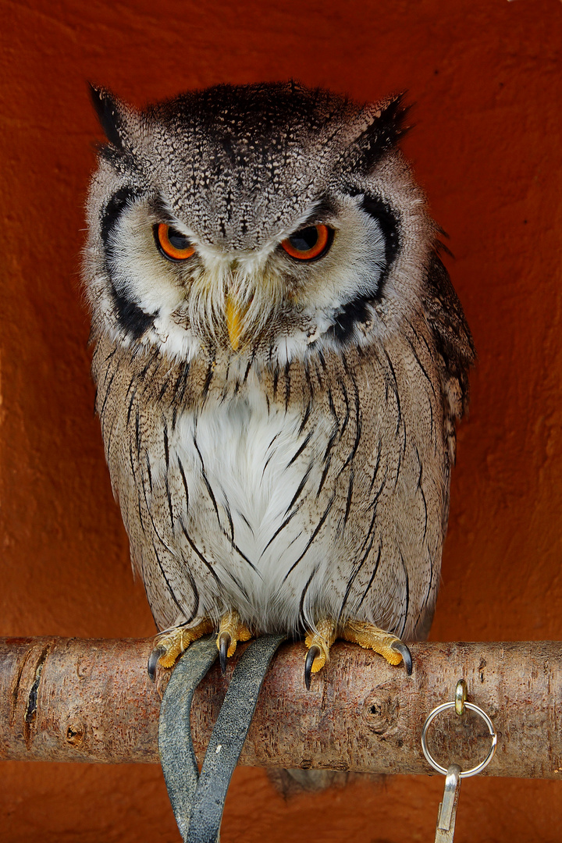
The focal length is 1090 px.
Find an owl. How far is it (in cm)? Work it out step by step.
Pixel: (274, 368)
Opposite edges: (232, 86), (307, 684)
Span in pixels = √((307 - 232)² + (684 - 86)²) = 603 px
Real span ≈ 21.3 cm
Depth = focal length × real span / span in pixels = 1090 × 21.3 / 603 = 38.5 cm
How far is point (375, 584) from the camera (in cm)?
40.6
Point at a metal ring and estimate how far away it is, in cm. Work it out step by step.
Pixel: (489, 728)
Opposite edges: (425, 720), (492, 757)
Span in pixels = √((492 - 425)² + (757 - 720)²) = 77 px
Real span ≈ 2.3 cm
Depth = focal length × real span / span in pixels = 1090 × 2.3 / 77 = 32.6 cm
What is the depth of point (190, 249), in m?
0.36
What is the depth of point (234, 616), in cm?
41.2
